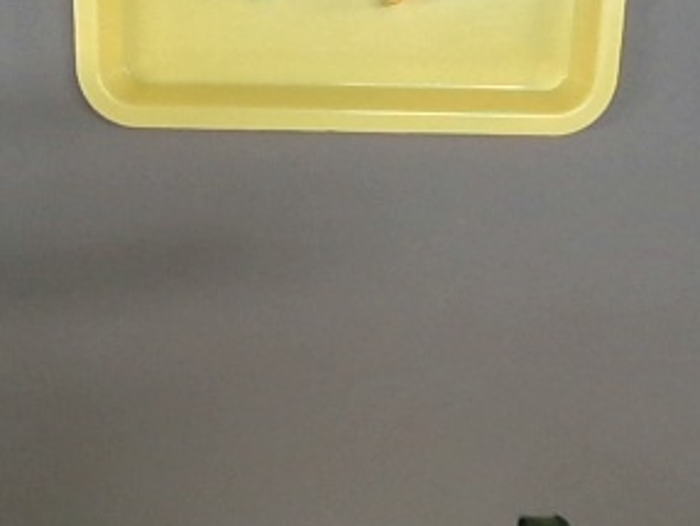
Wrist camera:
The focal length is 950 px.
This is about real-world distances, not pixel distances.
how far apart the point at x=290, y=189 and the point at x=490, y=248
No need to be exact. Spell it out.
Six inches.
Tell me the distance between the camera and the point at x=250, y=79. No need to be exact. Spell it out.
Twenty-four inches.
In this photo, does the point at x=290, y=189 lie less than 10 inches from the point the shot was taken from?
Nope.
What distance is the point at x=123, y=216 from the camera at? No need to be exact. Spell it out.
Twenty-five inches.
I need to know: is the point at x=387, y=304 over 10 inches from the camera?
Yep.
How far is the point at x=520, y=59 located from the point at x=123, y=216? No need to be exact. Spell it out.
Eleven inches.
